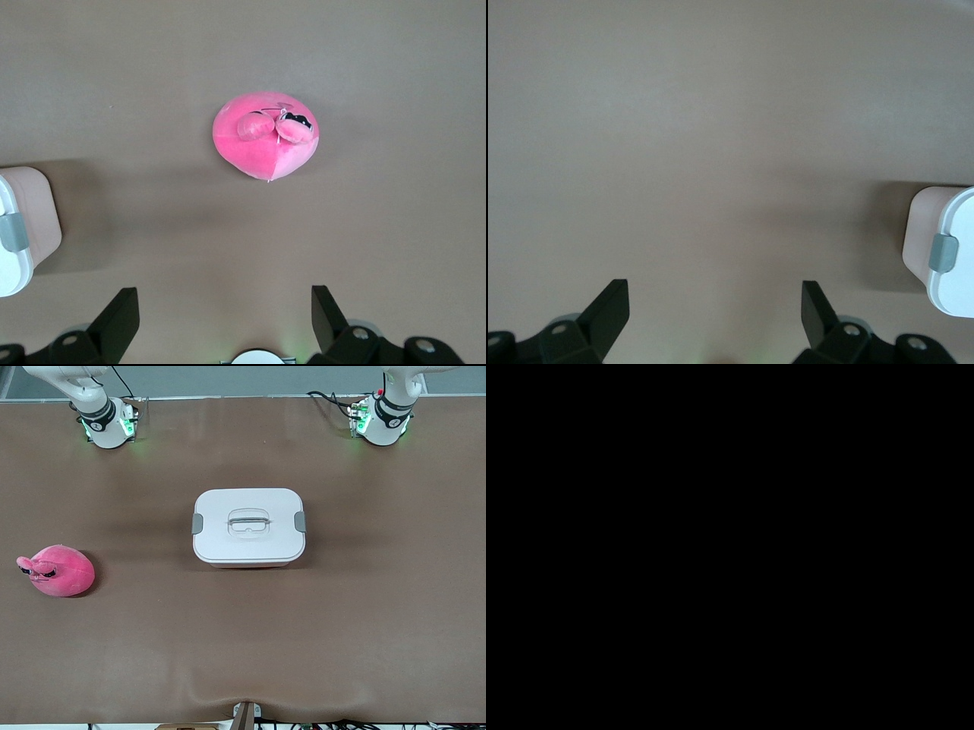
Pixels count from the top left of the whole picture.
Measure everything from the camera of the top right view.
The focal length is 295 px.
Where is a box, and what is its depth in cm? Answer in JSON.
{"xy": [951, 250], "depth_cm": 48.8}
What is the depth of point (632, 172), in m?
0.64
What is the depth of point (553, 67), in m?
0.60
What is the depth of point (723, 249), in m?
0.66
